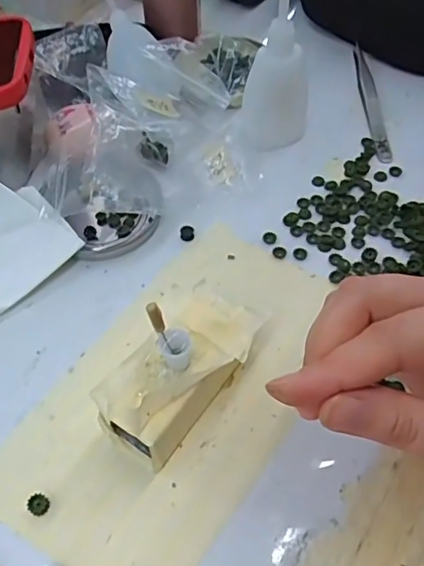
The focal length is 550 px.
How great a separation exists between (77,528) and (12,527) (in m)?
0.029

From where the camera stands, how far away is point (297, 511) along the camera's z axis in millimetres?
239

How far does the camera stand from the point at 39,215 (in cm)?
32.2

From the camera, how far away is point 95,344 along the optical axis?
292 millimetres

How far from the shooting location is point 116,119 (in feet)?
1.085

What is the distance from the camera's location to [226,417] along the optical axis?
0.870ft

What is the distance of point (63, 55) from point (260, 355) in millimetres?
264

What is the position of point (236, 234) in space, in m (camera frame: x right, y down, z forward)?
(0.015, -0.030, 0.335)

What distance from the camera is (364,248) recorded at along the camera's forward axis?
32.5 cm

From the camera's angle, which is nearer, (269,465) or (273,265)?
(269,465)

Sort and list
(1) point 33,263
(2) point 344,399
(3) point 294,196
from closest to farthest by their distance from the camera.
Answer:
(2) point 344,399 → (1) point 33,263 → (3) point 294,196

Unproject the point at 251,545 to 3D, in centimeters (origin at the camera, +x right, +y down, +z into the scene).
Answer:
(1.7, 11.2, 23.2)

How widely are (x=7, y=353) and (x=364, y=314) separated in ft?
0.622

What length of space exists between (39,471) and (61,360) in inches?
2.30

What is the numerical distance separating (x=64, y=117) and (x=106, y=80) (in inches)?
2.07

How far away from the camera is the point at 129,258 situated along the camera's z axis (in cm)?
32.6

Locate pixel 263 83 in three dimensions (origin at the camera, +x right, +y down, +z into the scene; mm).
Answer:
(33, -127, 353)

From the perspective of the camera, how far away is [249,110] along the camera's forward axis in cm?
36.7

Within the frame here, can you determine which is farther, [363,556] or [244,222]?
[244,222]

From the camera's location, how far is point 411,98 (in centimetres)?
41.5

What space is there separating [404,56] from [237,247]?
30.9cm

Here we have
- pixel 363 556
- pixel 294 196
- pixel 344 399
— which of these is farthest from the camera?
pixel 294 196

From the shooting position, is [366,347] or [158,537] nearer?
[366,347]
